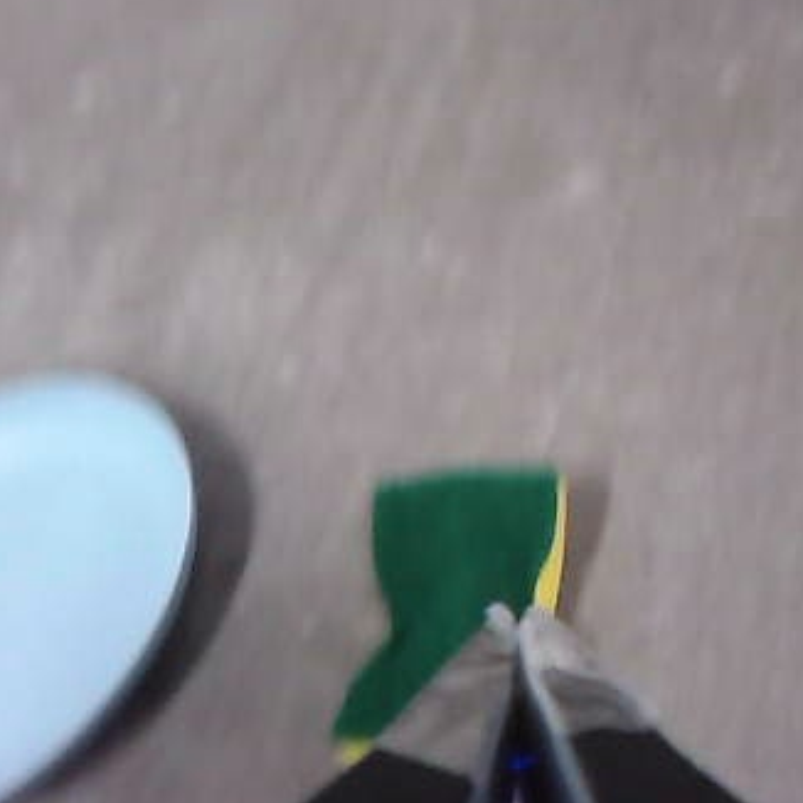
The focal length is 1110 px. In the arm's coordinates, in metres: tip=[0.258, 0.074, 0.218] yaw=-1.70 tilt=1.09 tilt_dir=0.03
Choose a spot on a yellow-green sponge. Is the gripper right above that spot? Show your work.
Yellow-green sponge: pixel (451, 585)
Where the gripper would land: below the image
Offset right in the image ≈ -0.072 m
Offset up in the image ≈ 0.125 m
Image right, in the arm's axes = (cos(yaw), sin(yaw)) = (cos(-1.70), sin(-1.70)) = (-0.129, -0.992)
Image up, in the arm's axes = (-sin(yaw), cos(yaw)) = (0.992, -0.129)
Move = offset right * image right + offset up * image up = -0.072 * (-0.129, -0.992) + 0.125 * (0.992, -0.129) = (0.133, 0.055) m
New position = tip + move = (0.258, 0.074) + (0.133, 0.055) = (0.391, 0.129) m
Distance to move = sqrt(0.133^2 + 0.055^2) = 0.144 m
Lined up (within 0.02 m)? 0.144 >= 0.02, so no
